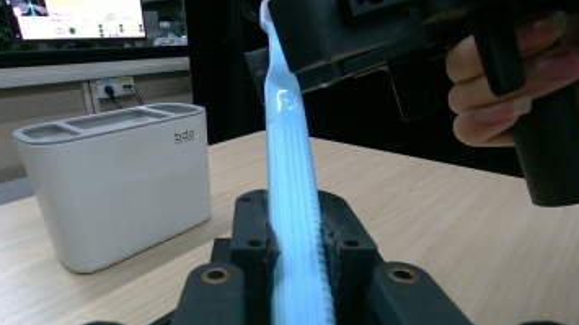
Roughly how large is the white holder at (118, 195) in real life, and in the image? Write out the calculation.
True size ≈ 13.8 cm
Edges: (38, 202), (207, 172)
Apparent size = √((207 - 38)² + (202 - 172)²) = 172 px
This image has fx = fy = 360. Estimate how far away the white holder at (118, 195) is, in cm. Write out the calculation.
Distance from the camera = focal length × true size / apparent size = 360 × 13.8 / 172 = 28.9 cm
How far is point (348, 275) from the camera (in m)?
0.077
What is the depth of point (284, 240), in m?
0.085
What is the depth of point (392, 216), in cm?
35.9
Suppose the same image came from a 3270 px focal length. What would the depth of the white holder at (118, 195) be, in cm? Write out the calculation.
Distance from the camera = focal length × true size / apparent size = 3270 × 13.8 / 172 = 262.4 cm
